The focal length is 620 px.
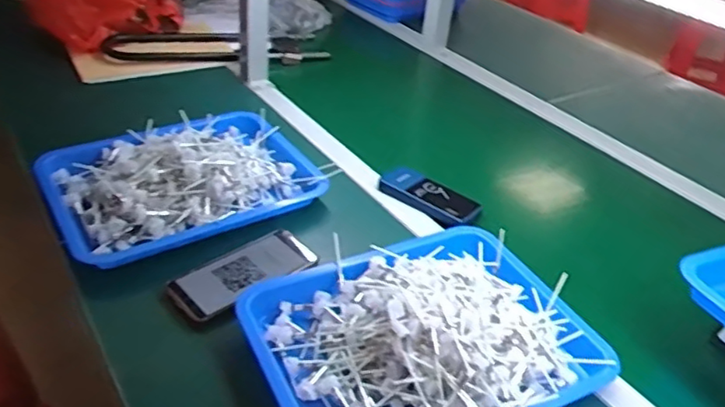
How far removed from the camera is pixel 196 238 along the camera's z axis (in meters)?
0.76

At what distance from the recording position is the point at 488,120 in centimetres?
170.1

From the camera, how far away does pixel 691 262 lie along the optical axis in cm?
63.1

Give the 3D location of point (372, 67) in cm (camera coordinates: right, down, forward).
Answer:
(2.3, -31.9, 144.0)

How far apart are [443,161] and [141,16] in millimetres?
883

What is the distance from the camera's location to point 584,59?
1.81 metres

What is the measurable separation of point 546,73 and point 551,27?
14.2 centimetres

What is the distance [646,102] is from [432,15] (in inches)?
19.54

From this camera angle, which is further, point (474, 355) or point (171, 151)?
point (171, 151)

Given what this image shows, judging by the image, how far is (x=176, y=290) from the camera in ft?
2.27

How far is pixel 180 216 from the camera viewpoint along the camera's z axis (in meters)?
0.76

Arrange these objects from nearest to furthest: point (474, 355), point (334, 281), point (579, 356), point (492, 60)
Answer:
point (474, 355) < point (579, 356) < point (334, 281) < point (492, 60)

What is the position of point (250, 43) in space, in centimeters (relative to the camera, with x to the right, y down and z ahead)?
(-21.3, -30.4, 117.2)

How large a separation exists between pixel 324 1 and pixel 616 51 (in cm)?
86.5

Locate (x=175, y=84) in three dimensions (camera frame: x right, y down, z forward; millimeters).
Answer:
(-364, -232, 1196)

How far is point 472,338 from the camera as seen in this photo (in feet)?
1.93

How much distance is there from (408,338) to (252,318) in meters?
0.17

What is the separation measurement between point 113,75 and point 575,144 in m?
1.35

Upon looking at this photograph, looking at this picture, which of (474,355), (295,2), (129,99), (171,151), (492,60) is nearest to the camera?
(474,355)

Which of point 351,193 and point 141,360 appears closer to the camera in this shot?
point 141,360

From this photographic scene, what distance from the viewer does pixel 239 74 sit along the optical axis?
1179mm

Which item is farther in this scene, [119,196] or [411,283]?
[119,196]

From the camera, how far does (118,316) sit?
675 millimetres
